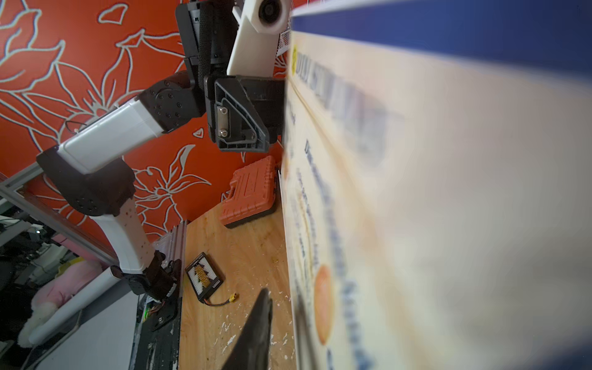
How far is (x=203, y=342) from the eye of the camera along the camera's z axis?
0.461 meters

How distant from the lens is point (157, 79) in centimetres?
66.6

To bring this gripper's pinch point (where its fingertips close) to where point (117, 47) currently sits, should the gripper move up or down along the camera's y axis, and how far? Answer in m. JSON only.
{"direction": "up", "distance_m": 0.413}

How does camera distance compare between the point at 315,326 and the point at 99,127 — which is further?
the point at 99,127

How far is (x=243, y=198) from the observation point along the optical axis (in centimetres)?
70.5

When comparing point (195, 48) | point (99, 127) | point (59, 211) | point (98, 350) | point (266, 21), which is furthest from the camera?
point (59, 211)

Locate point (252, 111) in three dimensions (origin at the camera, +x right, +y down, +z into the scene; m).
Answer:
(-0.034, -0.060, 0.192)

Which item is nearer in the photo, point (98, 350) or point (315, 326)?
point (315, 326)

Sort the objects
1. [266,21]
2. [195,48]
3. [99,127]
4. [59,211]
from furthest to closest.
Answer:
[59,211] → [99,127] → [195,48] → [266,21]

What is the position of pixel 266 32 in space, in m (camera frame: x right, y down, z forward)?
(-0.021, -0.125, 0.187)

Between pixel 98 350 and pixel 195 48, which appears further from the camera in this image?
pixel 98 350

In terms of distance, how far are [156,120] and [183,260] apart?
1.752 ft

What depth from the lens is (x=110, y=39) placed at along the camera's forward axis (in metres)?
0.591

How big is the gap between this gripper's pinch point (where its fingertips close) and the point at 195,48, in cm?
27.2

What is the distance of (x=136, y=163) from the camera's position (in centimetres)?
73.9

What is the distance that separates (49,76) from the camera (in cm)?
57.2

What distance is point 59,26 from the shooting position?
54.4 centimetres

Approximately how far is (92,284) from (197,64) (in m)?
0.865

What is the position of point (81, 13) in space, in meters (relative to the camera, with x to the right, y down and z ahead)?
(-0.555, -0.415, 0.550)

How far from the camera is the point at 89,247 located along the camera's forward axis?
2.502 ft

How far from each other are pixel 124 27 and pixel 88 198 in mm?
509

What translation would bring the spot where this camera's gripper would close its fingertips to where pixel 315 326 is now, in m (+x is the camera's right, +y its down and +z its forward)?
(0.012, 0.016, 0.006)

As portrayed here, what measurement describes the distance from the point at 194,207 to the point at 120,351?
18.22 inches

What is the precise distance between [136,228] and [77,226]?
498 mm

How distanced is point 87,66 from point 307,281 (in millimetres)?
841

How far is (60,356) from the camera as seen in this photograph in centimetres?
61.6
